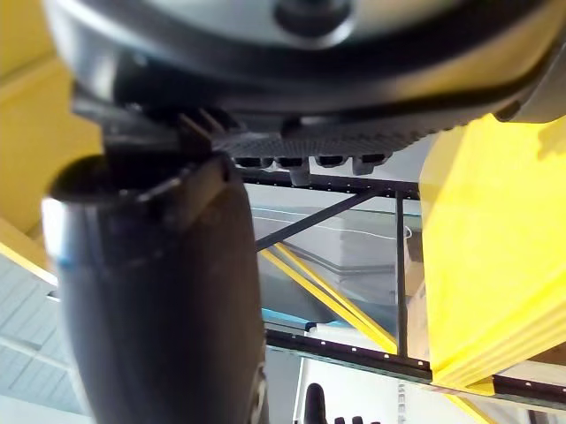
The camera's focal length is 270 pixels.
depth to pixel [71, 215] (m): 0.036
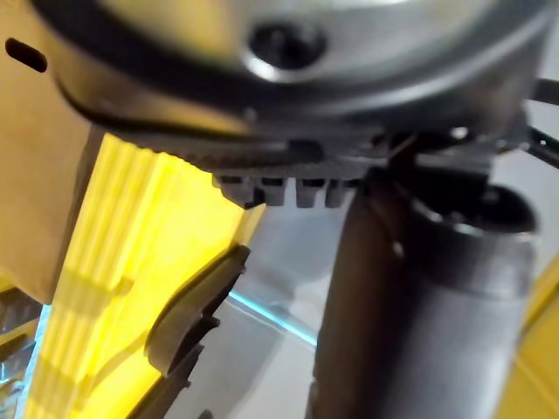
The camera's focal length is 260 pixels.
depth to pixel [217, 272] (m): 0.416
